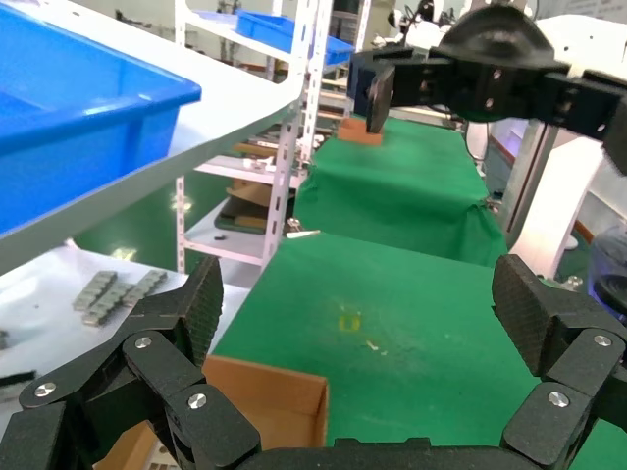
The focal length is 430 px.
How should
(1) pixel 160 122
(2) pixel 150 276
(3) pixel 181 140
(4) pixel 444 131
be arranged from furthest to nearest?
1. (4) pixel 444 131
2. (2) pixel 150 276
3. (3) pixel 181 140
4. (1) pixel 160 122

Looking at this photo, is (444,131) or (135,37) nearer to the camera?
(135,37)

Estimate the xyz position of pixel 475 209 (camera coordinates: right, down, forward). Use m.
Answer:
(0.505, -0.080, 1.314)

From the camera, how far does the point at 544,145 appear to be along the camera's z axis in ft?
5.405

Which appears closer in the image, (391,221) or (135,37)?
(135,37)

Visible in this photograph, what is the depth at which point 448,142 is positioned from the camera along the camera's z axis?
1.930 meters

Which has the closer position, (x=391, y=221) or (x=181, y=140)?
(x=181, y=140)

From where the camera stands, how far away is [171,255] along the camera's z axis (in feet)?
6.698

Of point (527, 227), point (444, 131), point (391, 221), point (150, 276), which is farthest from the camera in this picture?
point (444, 131)

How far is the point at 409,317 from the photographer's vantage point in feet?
2.203

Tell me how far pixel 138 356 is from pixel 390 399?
469 millimetres

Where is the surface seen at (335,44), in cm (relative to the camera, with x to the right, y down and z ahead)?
(7.5, -65.5, 147.0)

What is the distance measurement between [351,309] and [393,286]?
11.5 centimetres

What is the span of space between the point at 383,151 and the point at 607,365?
5.140 feet

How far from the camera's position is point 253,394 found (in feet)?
1.548

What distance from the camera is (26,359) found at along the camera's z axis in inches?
25.20

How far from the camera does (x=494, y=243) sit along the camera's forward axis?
129.8cm

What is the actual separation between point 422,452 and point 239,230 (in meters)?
1.751

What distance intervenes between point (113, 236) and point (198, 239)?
2.243ft

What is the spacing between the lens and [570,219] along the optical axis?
1.683m

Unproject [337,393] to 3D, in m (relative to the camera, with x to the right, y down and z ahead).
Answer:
(0.029, 0.193, 0.514)

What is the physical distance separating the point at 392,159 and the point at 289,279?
947 mm

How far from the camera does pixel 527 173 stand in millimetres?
1725
